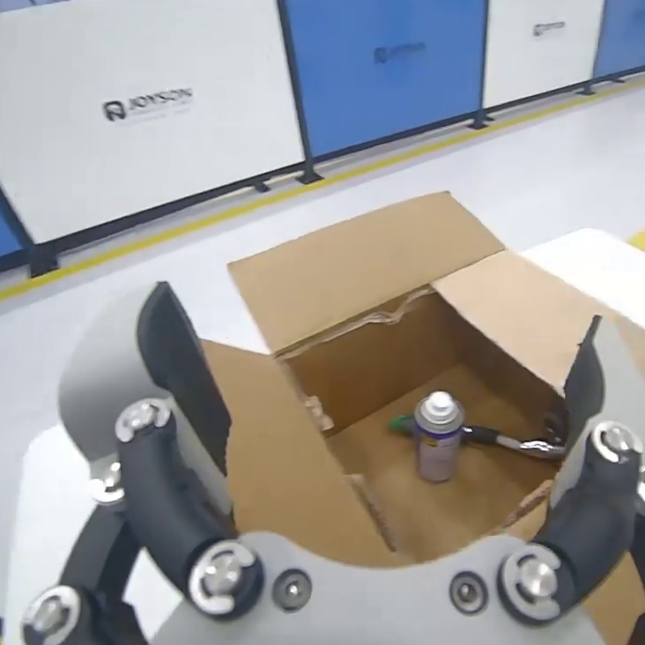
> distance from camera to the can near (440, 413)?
387 millimetres.
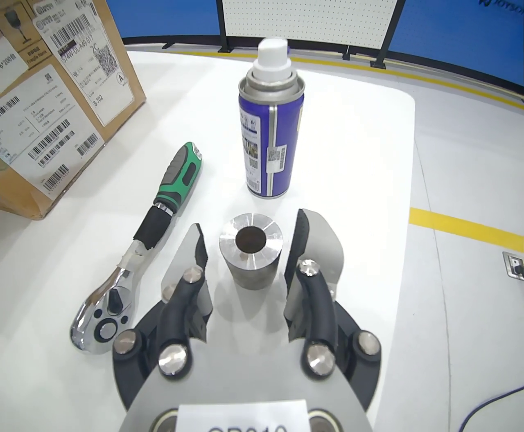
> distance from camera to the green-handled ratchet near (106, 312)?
127 millimetres.
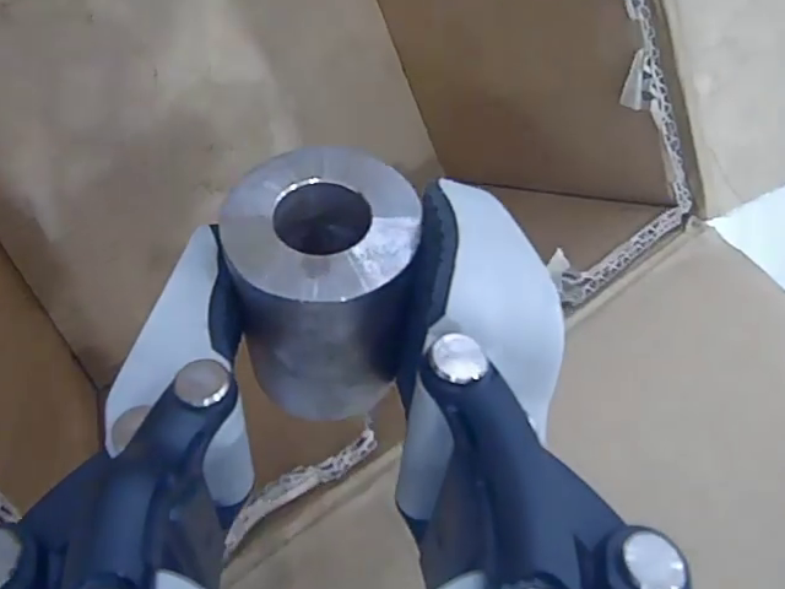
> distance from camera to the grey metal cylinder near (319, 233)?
123 millimetres.
